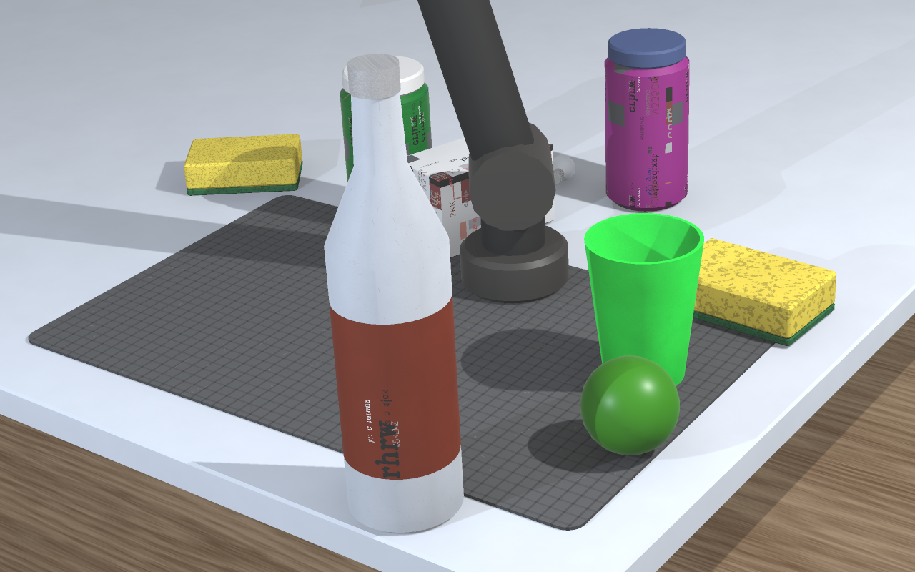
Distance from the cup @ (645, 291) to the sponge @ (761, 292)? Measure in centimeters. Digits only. 14.6
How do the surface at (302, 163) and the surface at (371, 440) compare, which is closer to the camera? surface at (371, 440)
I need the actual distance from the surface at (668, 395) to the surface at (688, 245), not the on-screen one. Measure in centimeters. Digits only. 14.3
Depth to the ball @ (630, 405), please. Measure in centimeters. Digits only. 111.4
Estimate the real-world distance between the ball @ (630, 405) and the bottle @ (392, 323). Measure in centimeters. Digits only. 18.7
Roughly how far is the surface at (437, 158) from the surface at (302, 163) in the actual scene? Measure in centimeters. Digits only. 23.1
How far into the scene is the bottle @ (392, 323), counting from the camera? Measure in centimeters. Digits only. 101.9
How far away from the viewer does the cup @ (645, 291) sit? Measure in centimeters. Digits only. 117.7
